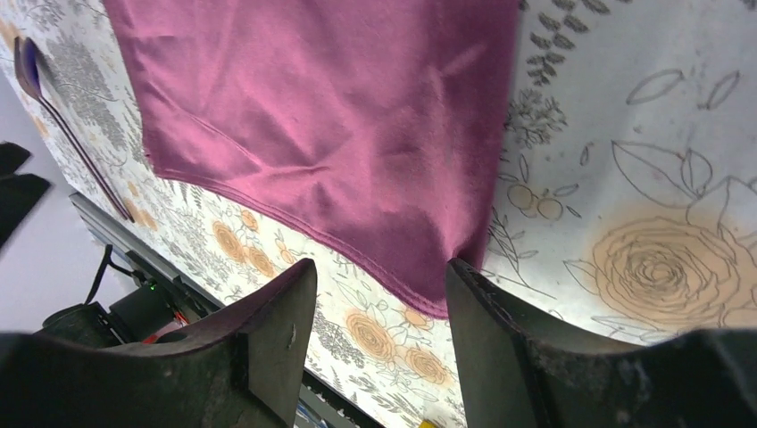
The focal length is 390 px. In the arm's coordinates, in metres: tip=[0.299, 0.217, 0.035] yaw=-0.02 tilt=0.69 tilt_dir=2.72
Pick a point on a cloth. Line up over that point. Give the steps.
Cloth: at (321, 104)
Spot straight below the gripper: (417, 232)
Offset right in the image ~ -0.052 m
Offset up in the image ~ 0.046 m
Image right, in the arm's axes = (cos(yaw), sin(yaw)) = (cos(-0.02), sin(-0.02)) = (1.000, -0.020)
Image up, in the arm's axes = (-sin(yaw), cos(yaw)) = (0.020, 1.000)
Move = offset right * image right + offset up * image up = -0.052 * (1.000, -0.020) + 0.046 * (0.020, 1.000) = (-0.051, 0.047) m
Goal = tip + move = (0.299, 0.217) + (-0.051, 0.047) = (0.248, 0.264) m
Length of the move = sqrt((-0.051)**2 + 0.047**2) = 0.069 m
Lined up already (within 0.02 m)? 0.069 >= 0.02, so no
